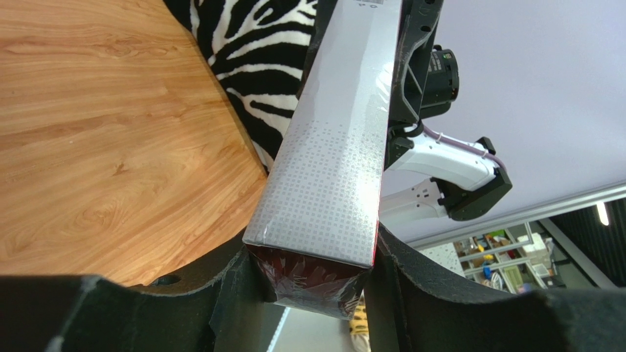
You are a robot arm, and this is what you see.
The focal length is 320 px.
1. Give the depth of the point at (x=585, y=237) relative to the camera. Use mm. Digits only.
4173
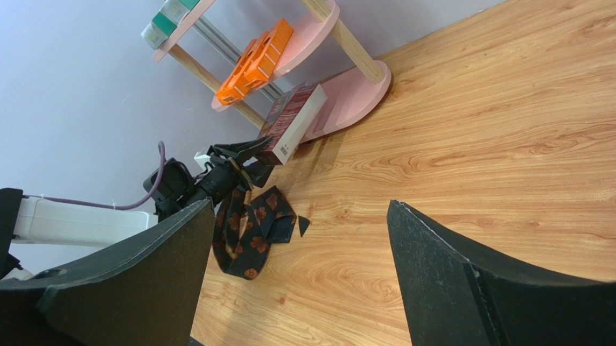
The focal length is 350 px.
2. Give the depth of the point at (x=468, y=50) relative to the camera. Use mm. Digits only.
602
